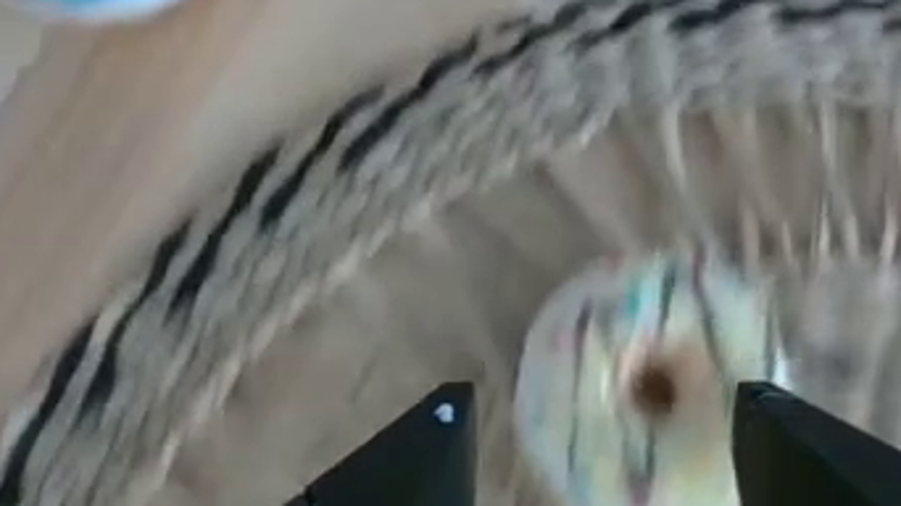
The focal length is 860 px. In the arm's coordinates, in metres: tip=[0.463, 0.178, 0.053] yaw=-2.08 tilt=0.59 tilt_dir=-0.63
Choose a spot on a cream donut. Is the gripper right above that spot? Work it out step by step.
Cream donut: at (644, 393)
Spot straight below the gripper: (586, 442)
Offset right in the picture ≈ 0.009 m
Offset up in the picture ≈ 0.008 m
Picture right, in the arm's axes = (cos(yaw), sin(yaw)) = (cos(-2.08), sin(-2.08)) = (-0.487, -0.873)
Picture up, in the arm's axes = (-sin(yaw), cos(yaw)) = (0.873, -0.487)
Move = offset right × picture right + offset up × picture up = 0.009 × (-0.487, -0.873) + 0.008 × (0.873, -0.487) = (0.003, -0.012) m
Goal = tip + move = (0.463, 0.178) + (0.003, -0.012) = (0.466, 0.166) m
Length of the move = √(0.003² + (-0.012)²) = 0.012 m
Lined up (within 0.02 m)? 0.012 < 0.02, so yes
